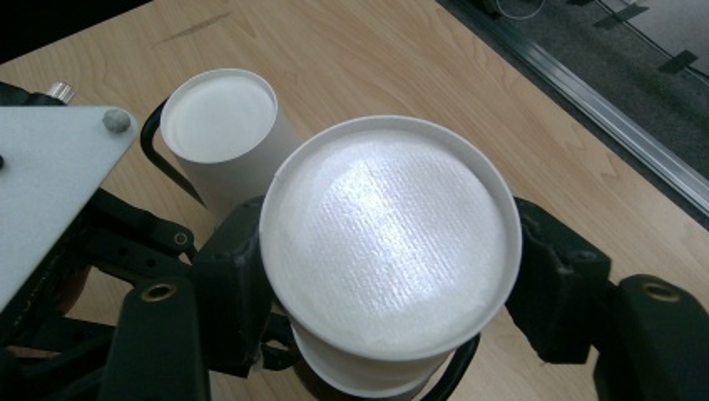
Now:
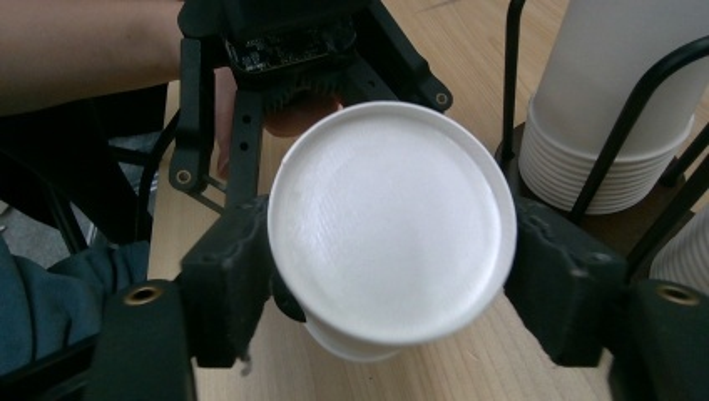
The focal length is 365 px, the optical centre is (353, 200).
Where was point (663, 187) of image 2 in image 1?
hidden
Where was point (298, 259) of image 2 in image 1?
moved
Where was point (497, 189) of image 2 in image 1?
moved
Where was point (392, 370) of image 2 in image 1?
out of view
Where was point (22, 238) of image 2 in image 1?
out of view
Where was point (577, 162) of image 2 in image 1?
hidden
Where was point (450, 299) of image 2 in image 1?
moved
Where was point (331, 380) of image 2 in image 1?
out of view
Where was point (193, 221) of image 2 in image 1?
out of view
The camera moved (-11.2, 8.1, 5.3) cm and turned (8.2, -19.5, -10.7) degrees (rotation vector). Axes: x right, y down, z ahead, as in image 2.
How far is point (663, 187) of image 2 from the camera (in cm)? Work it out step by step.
In image 1: hidden, so can't triangulate
Depth ≈ 21.3 cm
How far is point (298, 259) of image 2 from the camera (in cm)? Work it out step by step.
In image 1: it moved, so can't triangulate
Depth ≈ 7.4 cm
